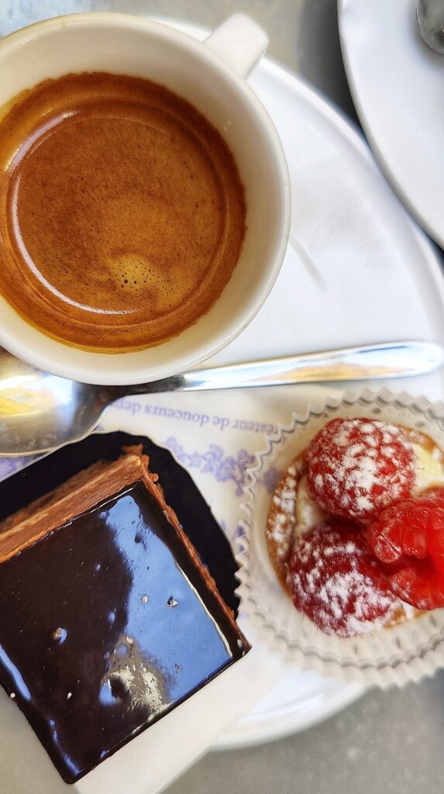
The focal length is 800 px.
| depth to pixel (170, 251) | 6.2 inches. |
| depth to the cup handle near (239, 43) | 5.2 inches. |
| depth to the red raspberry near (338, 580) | 6.2 inches. |
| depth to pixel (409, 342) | 6.7 inches. |
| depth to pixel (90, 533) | 6.6 inches. |
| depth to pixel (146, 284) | 6.2 inches. |
